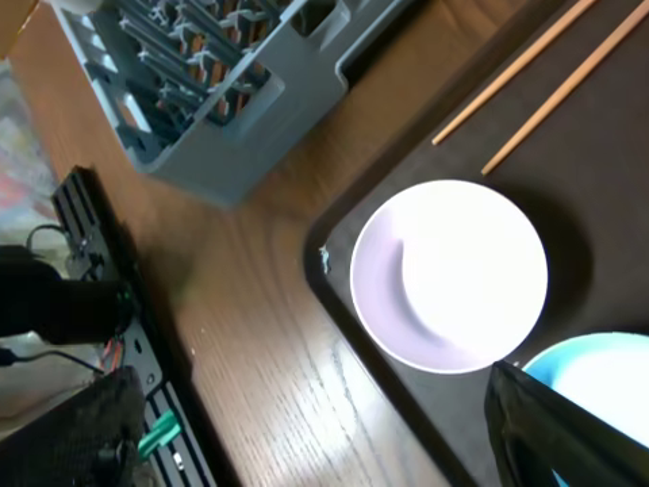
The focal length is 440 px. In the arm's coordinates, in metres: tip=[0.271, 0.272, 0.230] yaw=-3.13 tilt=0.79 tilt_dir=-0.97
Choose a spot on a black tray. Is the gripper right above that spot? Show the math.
Black tray: at (641, 282)
Going straight down, the gripper lands at: (467, 357)
Offset right in the picture ≈ 0.097 m
Offset up in the picture ≈ 0.045 m
Picture right, in the arm's axes = (cos(yaw), sin(yaw)) = (cos(-3.13), sin(-3.13)) = (-1.000, -0.012)
Picture up, in the arm's axes = (-sin(yaw), cos(yaw)) = (0.012, -1.000)
Move = offset right × picture right + offset up × picture up = 0.097 × (-1.000, -0.012) + 0.045 × (0.012, -1.000) = (-0.096, -0.046) m
Target = tip + move = (0.271, 0.272) + (-0.096, -0.046) = (0.175, 0.226) m
Distance to move = √((-0.096)² + (-0.046)²) = 0.106 m
Lined up (within 0.02 m)? 0.106 ≥ 0.02, so no
